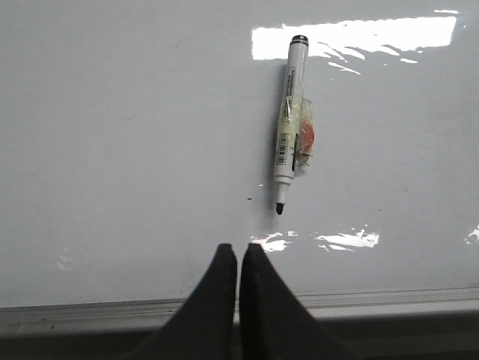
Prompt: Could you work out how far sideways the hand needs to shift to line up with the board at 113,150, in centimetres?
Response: left by 9.2 centimetres

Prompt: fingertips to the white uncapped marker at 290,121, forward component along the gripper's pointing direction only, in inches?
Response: 6.3 inches

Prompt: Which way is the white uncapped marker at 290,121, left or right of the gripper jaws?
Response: right

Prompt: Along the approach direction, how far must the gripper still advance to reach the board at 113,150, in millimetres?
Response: 167 millimetres

